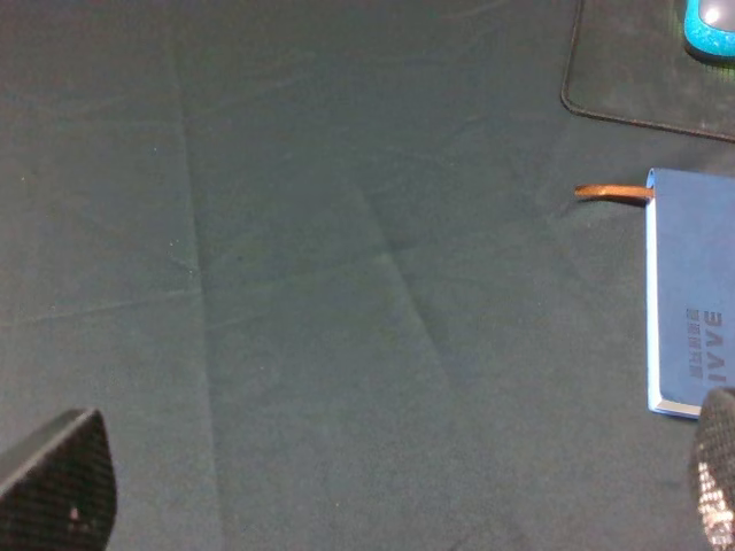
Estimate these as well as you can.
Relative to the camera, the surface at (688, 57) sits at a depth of 19.8in.
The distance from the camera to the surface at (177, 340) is 15.2in.
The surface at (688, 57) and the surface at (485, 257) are 9.2in apart.
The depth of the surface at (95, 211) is 17.1in.
